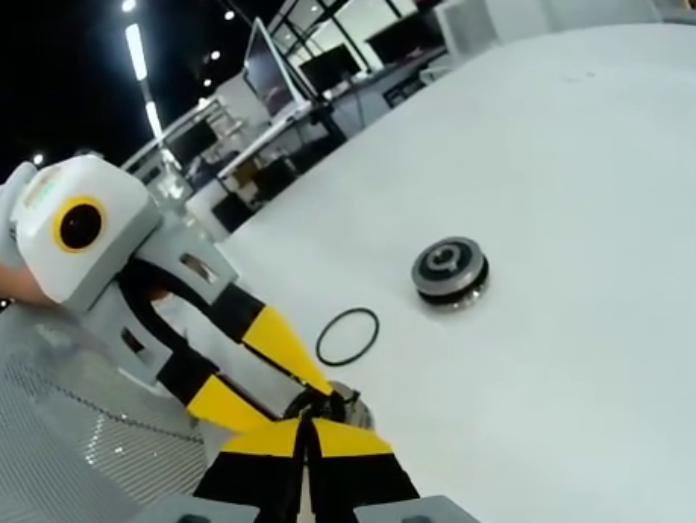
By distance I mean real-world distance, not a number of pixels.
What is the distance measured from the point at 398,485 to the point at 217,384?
0.09 meters

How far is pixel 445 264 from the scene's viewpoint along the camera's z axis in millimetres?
164

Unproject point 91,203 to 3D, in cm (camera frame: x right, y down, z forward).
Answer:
(-11.4, -2.7, 10.9)

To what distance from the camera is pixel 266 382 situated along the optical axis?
0.643ft

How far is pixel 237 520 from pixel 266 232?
0.43m

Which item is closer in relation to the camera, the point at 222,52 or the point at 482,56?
the point at 482,56

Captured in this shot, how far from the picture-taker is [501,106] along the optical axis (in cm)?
36.5

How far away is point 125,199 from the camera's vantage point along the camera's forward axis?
126 millimetres

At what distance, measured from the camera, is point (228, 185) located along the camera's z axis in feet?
10.47

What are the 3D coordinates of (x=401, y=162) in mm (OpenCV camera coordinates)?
(68, -122, 387)

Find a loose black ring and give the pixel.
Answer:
[348, 337]

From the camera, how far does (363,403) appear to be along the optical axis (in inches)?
5.37

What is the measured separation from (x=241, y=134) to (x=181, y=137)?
1.17m

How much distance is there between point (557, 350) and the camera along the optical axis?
113 millimetres

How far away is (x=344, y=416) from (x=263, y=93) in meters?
0.91

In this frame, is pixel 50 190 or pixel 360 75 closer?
pixel 50 190

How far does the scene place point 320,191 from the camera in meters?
0.47
